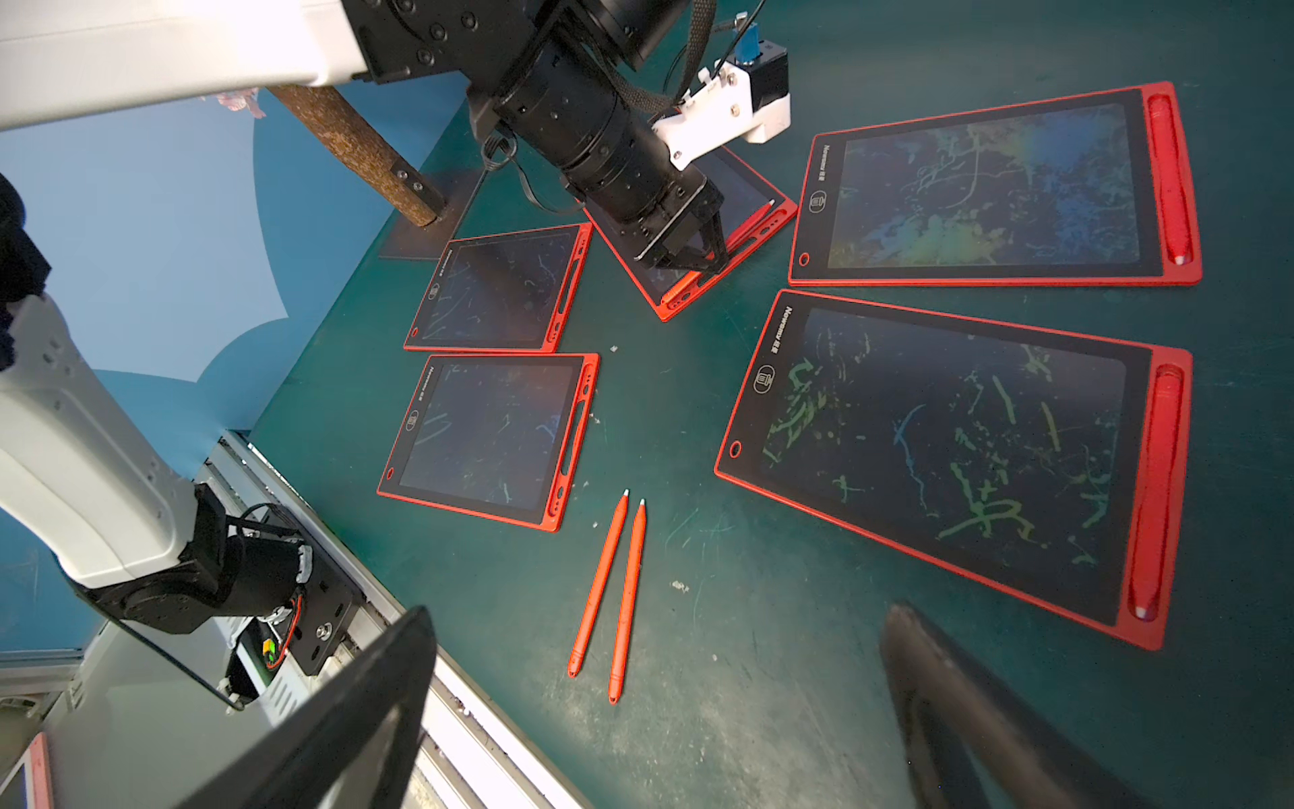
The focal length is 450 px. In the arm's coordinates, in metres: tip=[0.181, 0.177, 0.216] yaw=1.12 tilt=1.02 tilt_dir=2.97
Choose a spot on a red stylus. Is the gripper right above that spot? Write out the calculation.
Red stylus: pixel (1161, 108)
Going straight down, the gripper lands at: (796, 642)
Offset right in the picture ≈ 0.272 m
Offset up in the picture ≈ 0.286 m
Picture right, in the arm's axes = (cos(yaw), sin(yaw)) = (cos(1.12), sin(1.12)) = (0.436, 0.900)
Picture up, in the arm's axes = (-sin(yaw), cos(yaw)) = (-0.900, 0.436)
Move = offset right × picture right + offset up × picture up = 0.272 × (0.436, 0.900) + 0.286 × (-0.900, 0.436) = (-0.139, 0.369) m
New position = tip + move = (0.181, 0.177) + (-0.139, 0.369) = (0.042, 0.546) m
Distance to move = √((-0.139)² + 0.369²) = 0.394 m
Lined up (within 0.02 m)? 0.394 ≥ 0.02, so no
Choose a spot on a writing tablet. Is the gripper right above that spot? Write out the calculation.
Writing tablet: pixel (981, 442)
Going straight down, the gripper lands at: (796, 642)
Offset right in the picture ≈ 0.117 m
Offset up in the picture ≈ 0.096 m
Picture right, in the arm's axes = (cos(yaw), sin(yaw)) = (cos(1.12), sin(1.12)) = (0.436, 0.900)
Picture up, in the arm's axes = (-sin(yaw), cos(yaw)) = (-0.900, 0.436)
Move = offset right × picture right + offset up × picture up = 0.117 × (0.436, 0.900) + 0.096 × (-0.900, 0.436) = (-0.035, 0.147) m
New position = tip + move = (0.181, 0.177) + (-0.035, 0.147) = (0.146, 0.324) m
Distance to move = √((-0.035)² + 0.147²) = 0.151 m
Lined up (within 0.02 m)? 0.151 ≥ 0.02, so no
